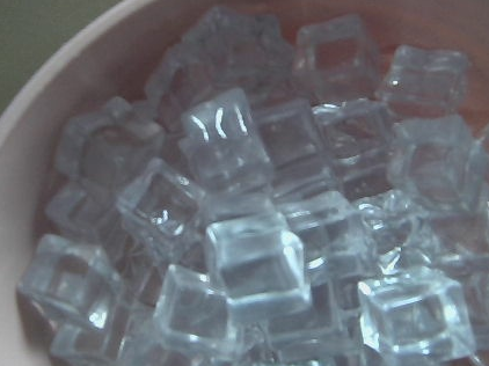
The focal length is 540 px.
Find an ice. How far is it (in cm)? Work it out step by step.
Position in the image: (424, 82)
Opposite edges: (384, 78), (466, 88)
Size in the image = sqrt((466 - 384)^2 + (88 - 78)^2) = 83 px
True size ≈ 2.7 cm
Distance from the camera = focal length * true size / size in the image = 540 * 2.7 / 83 = 17.6 cm
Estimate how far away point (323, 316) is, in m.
0.17
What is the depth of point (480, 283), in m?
0.17
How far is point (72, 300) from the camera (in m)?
0.17
